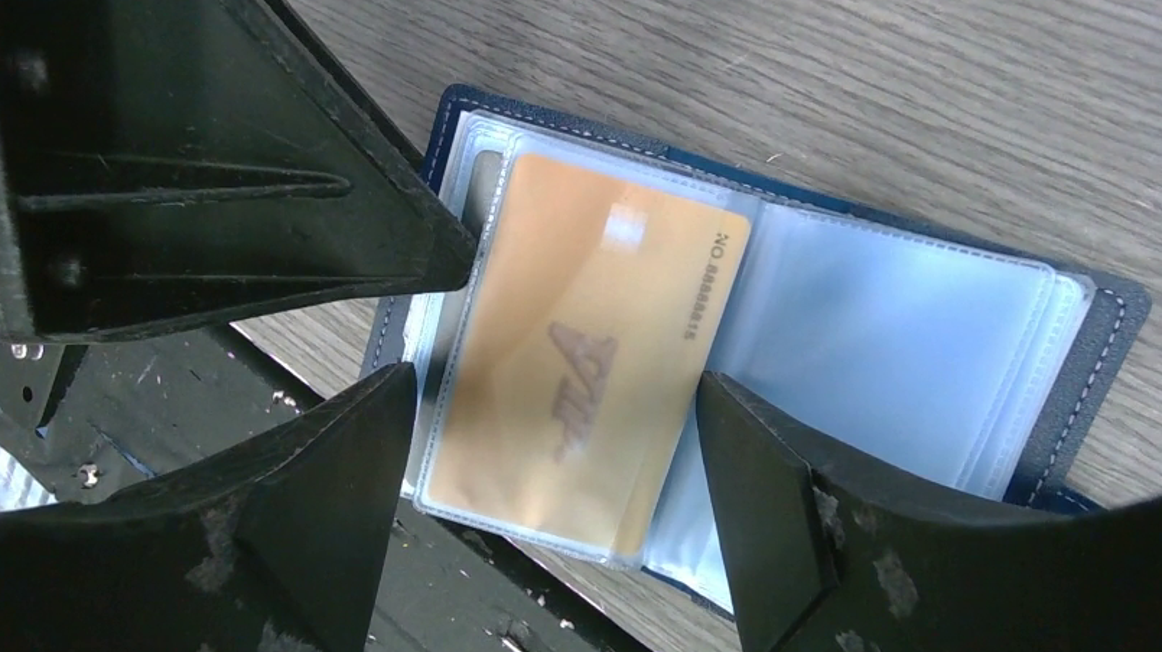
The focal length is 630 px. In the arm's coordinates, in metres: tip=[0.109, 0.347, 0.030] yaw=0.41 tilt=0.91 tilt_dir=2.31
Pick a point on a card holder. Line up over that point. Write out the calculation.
Card holder: pixel (960, 338)
Where the gripper would land: (549, 385)
Error right in the picture ~ 0.087 m
Error up in the picture ~ 0.014 m
Picture right, in the arm's axes = (cos(yaw), sin(yaw)) = (cos(0.41), sin(0.41)) = (0.917, 0.399)
Picture up, in the arm's axes = (-sin(yaw), cos(yaw)) = (-0.399, 0.917)
Move = error right * picture right + error up * picture up = 0.087 * (0.917, 0.399) + 0.014 * (-0.399, 0.917) = (0.074, 0.048) m
Target = tip + move = (0.109, 0.347) + (0.074, 0.048) = (0.183, 0.395) m
Distance to move = sqrt(0.074**2 + 0.048**2) = 0.088 m
Lined up before the move (within 0.02 m)? 0.088 >= 0.02, so no
